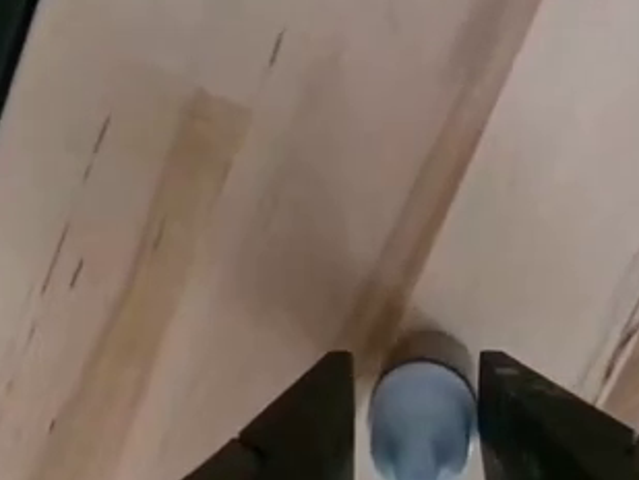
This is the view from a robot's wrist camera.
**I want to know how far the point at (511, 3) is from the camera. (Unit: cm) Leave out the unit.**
12.4

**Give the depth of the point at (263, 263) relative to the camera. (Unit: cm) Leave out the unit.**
13.5

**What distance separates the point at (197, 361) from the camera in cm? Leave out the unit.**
13.8

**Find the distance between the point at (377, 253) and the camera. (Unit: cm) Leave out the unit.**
13.1

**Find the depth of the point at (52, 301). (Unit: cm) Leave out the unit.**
14.2

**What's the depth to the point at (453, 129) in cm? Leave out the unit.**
12.7

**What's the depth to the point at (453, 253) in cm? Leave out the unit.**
12.8

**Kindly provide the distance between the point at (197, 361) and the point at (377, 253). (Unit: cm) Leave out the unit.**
4.3

